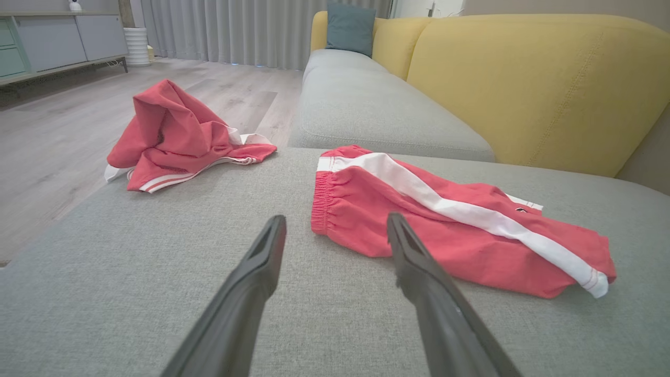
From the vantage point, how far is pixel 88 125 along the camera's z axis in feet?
4.27

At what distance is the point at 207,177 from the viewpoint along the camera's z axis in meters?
0.34

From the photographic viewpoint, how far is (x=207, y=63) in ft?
10.30

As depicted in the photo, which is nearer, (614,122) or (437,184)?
(437,184)

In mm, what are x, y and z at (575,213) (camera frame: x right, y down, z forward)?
(334, 19, 343)

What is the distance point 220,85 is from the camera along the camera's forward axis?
2272 mm

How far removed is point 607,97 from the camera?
1.750 feet

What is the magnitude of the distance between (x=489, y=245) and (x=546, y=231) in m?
0.06

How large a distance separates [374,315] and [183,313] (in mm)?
145

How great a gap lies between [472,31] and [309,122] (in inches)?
29.87

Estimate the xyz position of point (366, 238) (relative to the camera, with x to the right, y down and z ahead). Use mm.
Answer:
(30, 36, 241)

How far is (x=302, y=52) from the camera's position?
10.795 ft

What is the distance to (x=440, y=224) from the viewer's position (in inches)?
10.09

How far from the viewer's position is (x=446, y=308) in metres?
0.06

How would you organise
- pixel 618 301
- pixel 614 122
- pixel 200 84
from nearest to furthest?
pixel 618 301, pixel 614 122, pixel 200 84

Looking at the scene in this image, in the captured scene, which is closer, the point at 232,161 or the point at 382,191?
the point at 382,191

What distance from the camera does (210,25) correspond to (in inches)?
120.44

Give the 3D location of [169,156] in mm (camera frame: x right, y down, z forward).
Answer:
(-205, -53, 313)

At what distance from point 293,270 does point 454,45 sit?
117.8 cm

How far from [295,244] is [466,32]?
1132 mm

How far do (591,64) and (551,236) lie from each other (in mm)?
558

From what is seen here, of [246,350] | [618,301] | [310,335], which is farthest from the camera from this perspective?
[618,301]
